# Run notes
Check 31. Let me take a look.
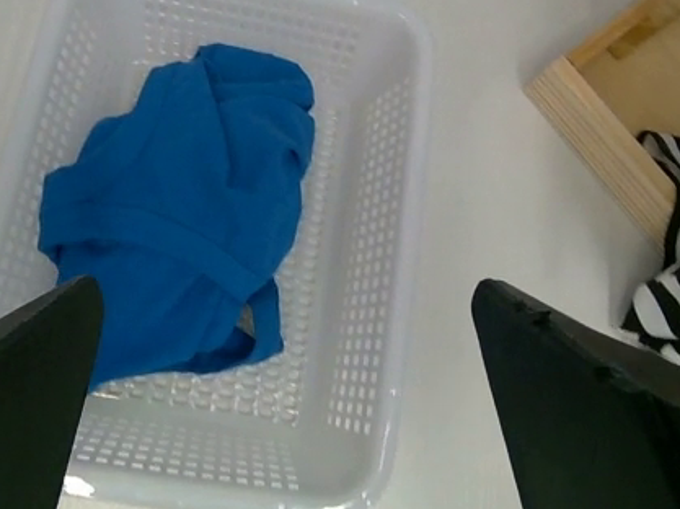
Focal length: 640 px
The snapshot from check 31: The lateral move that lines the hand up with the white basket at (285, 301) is 1.1 centimeters to the left.
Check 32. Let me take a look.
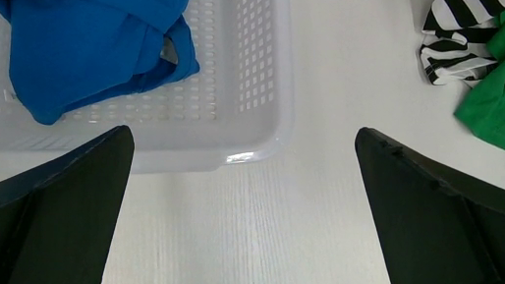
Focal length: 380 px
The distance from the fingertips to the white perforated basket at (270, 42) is 18.6 centimeters.
